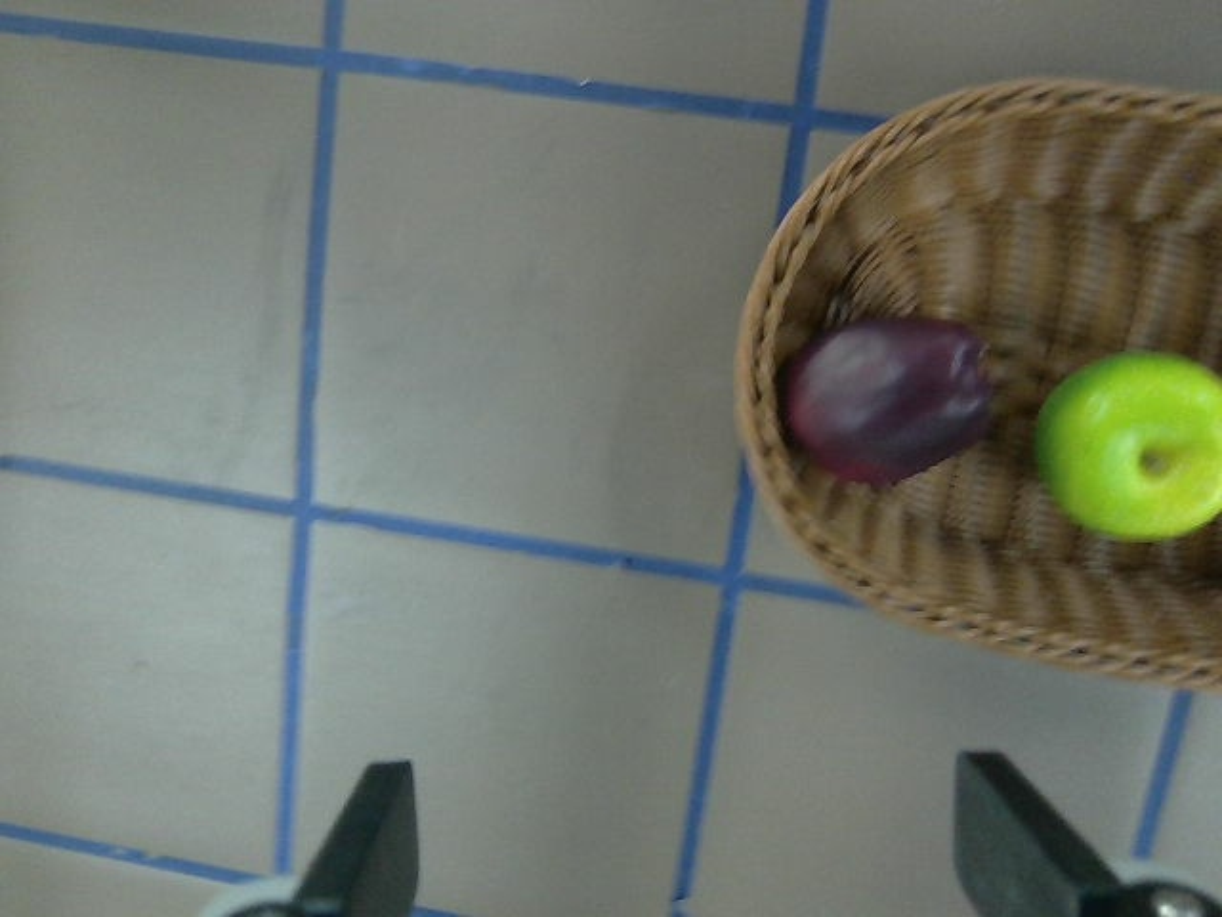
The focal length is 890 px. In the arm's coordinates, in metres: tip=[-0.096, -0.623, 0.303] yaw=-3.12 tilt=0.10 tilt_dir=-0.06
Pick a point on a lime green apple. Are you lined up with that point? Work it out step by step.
Lime green apple: at (1131, 428)
Going straight down, the gripper lands at: (698, 507)
Offset right in the picture ≈ 0.187 m
Offset up in the picture ≈ 0.042 m
Picture right, in the arm's axes = (cos(yaw), sin(yaw)) = (cos(-3.12), sin(-3.12)) = (-1.000, -0.022)
Picture up, in the arm's axes = (-sin(yaw), cos(yaw)) = (0.022, -1.000)
Move = offset right × picture right + offset up × picture up = 0.187 × (-1.000, -0.022) + 0.042 × (0.022, -1.000) = (-0.186, -0.046) m
Goal = tip + move = (-0.096, -0.623) + (-0.186, -0.046) = (-0.282, -0.669) m
Length of the move = √((-0.186)² + (-0.046)²) = 0.192 m
Lined up (within 0.02 m)? 0.192 ≥ 0.02, so no
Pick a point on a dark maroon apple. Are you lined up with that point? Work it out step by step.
Dark maroon apple: at (884, 396)
Going straight down, the gripper lands at: (698, 507)
Offset right in the picture ≈ 0.081 m
Offset up in the picture ≈ 0.058 m
Picture right, in the arm's axes = (cos(yaw), sin(yaw)) = (cos(-3.12), sin(-3.12)) = (-1.000, -0.022)
Picture up, in the arm's axes = (-sin(yaw), cos(yaw)) = (0.022, -1.000)
Move = offset right × picture right + offset up × picture up = 0.081 × (-1.000, -0.022) + 0.058 × (0.022, -1.000) = (-0.080, -0.060) m
Goal = tip + move = (-0.096, -0.623) + (-0.080, -0.060) = (-0.176, -0.683) m
Length of the move = √((-0.080)² + (-0.060)²) = 0.100 m
Lined up (within 0.02 m)? 0.100 ≥ 0.02, so no
